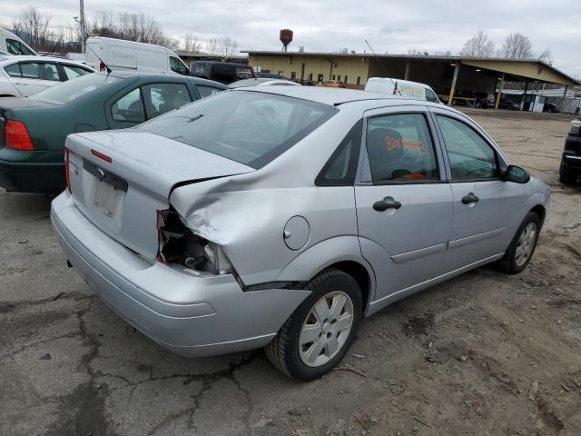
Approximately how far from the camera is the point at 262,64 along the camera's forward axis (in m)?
59.3

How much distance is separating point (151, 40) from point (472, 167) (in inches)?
3241

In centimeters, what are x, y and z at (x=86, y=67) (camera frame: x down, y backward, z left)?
(-350, -1082, 474)

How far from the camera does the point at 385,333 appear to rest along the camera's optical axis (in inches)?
132

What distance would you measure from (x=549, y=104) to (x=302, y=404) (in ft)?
204

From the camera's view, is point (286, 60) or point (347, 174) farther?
point (286, 60)

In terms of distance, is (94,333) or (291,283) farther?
(94,333)

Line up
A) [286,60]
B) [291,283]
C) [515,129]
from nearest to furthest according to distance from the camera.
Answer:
[291,283] → [515,129] → [286,60]

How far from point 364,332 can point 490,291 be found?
61.7 inches

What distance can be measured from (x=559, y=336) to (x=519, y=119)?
31.9m

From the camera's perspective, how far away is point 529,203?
4273 millimetres

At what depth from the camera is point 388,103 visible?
3.07 metres

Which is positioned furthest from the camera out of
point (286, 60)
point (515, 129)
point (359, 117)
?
point (286, 60)

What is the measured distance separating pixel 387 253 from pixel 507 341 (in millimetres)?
1319

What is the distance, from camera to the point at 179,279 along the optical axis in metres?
2.14

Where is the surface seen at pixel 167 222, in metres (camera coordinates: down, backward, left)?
(0.02, -2.19, 0.58)

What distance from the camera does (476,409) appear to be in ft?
8.73

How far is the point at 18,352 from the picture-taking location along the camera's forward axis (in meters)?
2.78

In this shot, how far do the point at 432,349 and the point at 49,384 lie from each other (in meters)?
2.40

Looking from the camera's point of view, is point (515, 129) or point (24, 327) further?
point (515, 129)

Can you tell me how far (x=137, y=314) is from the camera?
2227 mm

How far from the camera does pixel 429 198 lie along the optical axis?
122 inches

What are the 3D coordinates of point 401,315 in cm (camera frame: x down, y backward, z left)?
(76, -364, -87)
